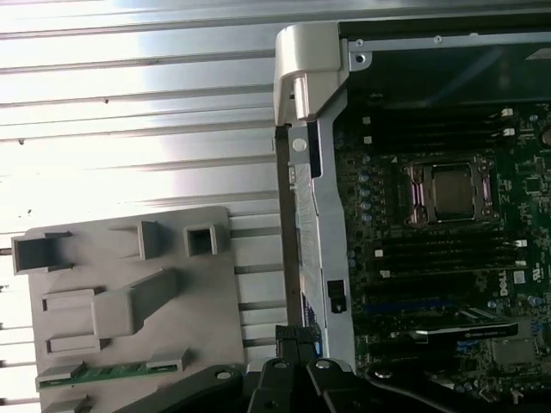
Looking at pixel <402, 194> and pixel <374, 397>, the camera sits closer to pixel <374, 397>.
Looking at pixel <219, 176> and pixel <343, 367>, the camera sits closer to pixel <343, 367>.
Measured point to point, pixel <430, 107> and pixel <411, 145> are 46 millimeters apart.
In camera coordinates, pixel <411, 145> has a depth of 359 millimeters.
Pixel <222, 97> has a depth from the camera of 376 millimeters.
